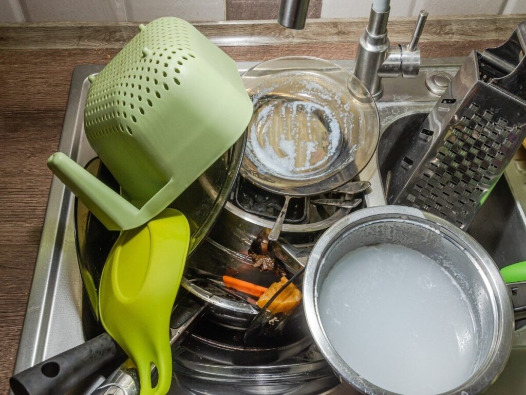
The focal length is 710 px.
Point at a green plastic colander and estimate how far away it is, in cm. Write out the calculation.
Location: (156, 122)
Opposite edges: (96, 216), (209, 41)
Apparent span = √((209 − 96)² + (216 − 41)²) = 208 px
Real span ≈ 24.7 cm
Distance from the camera = focal length × real span / apparent span = 710 × 24.7 / 208 = 84.3 cm
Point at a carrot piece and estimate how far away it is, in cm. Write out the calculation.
Location: (244, 286)
Opposite edges: (223, 279), (264, 292)
Apparent span = √((264 − 223)² + (292 − 279)²) = 43 px
Real span ≈ 6.1 cm
Distance from the camera = focal length × real span / apparent span = 710 × 6.1 / 43 = 100.7 cm
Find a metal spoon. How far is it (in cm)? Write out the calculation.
Location: (337, 202)
Opposite edges: (310, 201), (360, 203)
Apparent span = √((360 − 310)² + (203 − 201)²) = 50 px
Real span ≈ 7.4 cm
Distance from the camera = focal length × real span / apparent span = 710 × 7.4 / 50 = 105.1 cm
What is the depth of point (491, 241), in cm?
110.7
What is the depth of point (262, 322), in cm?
93.7
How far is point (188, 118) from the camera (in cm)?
82.5
